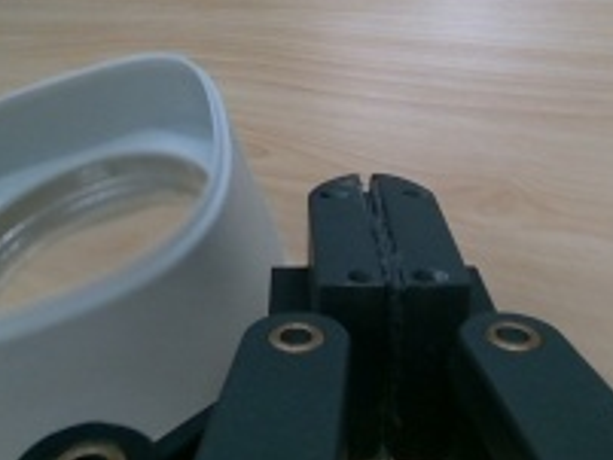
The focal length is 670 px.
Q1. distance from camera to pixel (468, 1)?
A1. 0.346 m

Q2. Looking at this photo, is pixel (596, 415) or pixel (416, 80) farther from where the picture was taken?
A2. pixel (416, 80)

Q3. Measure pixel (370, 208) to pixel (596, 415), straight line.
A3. 0.051 m

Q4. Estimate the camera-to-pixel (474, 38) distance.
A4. 0.317 m

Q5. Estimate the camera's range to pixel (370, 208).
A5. 0.104 m

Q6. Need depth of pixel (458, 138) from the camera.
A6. 0.264 m

